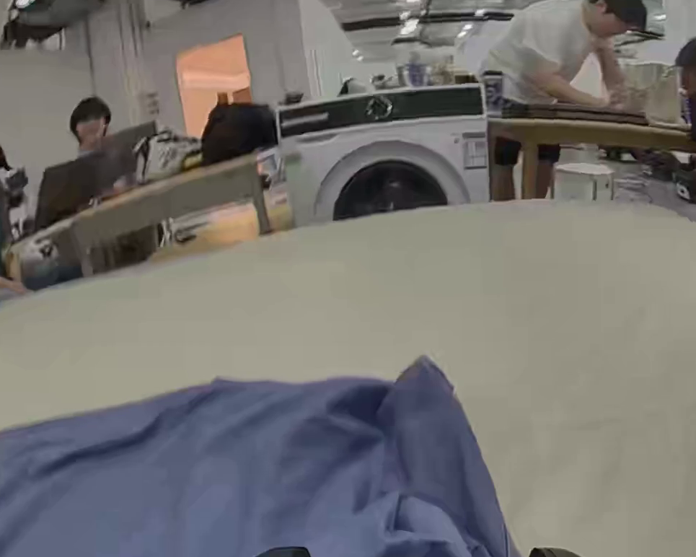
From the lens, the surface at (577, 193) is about 73.2 in away.
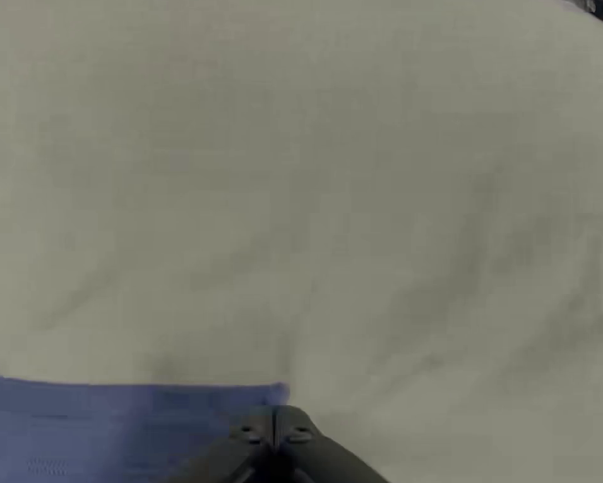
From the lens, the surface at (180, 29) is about 11.4 in away.
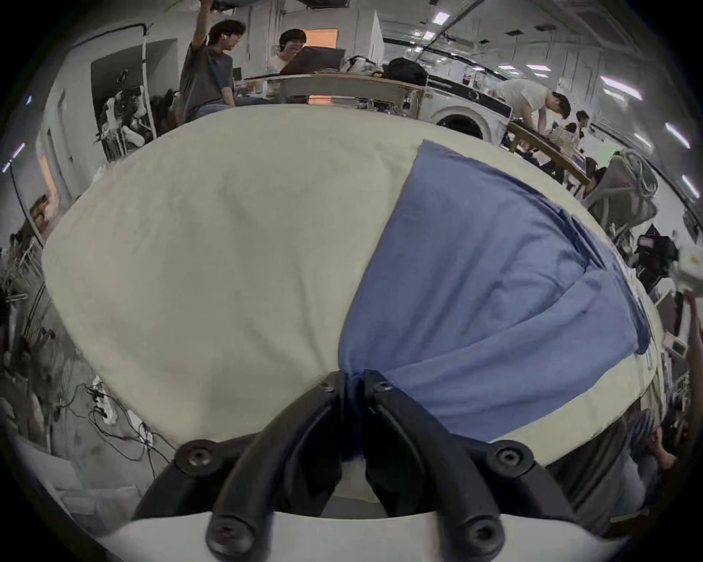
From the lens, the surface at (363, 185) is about 8.2 in away.
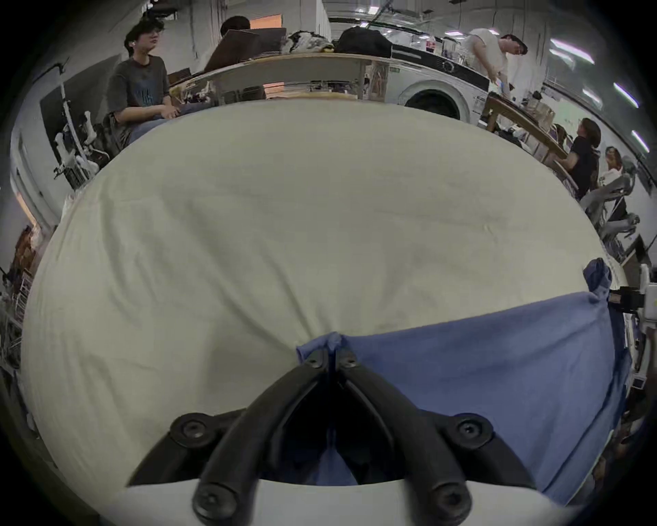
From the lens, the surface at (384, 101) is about 28.6 in away.
